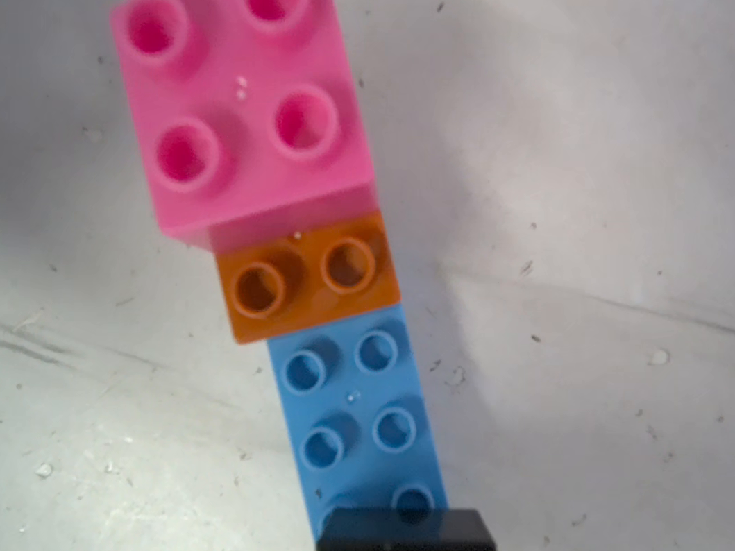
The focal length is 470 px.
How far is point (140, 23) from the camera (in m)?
0.065
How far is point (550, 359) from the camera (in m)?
0.125
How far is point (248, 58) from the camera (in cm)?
6.6
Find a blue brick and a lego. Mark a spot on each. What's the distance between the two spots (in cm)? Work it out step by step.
Blue brick: at (345, 366), depth ≈ 10.0 cm
Lego: at (229, 48), depth ≈ 6.6 cm
Gap in the image plane ≈ 4.6 cm
Depth gap = 10.0 - 6.6 = 3.4 cm
Total distance = sqrt(gap in the image plane^2 + depth gap^2) = sqrt(4.6^2 + 3.4^2) = 5.7 cm
